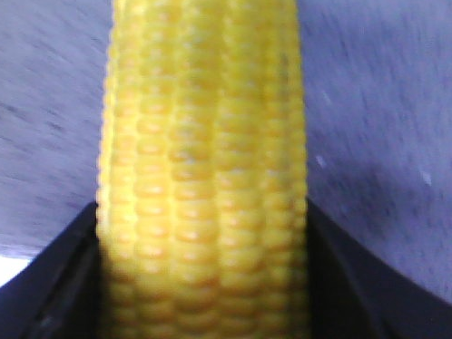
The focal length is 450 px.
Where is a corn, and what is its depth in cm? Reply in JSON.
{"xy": [203, 189], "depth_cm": 9.1}
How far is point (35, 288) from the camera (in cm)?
7.6
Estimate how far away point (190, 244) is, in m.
0.089
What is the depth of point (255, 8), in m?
0.101
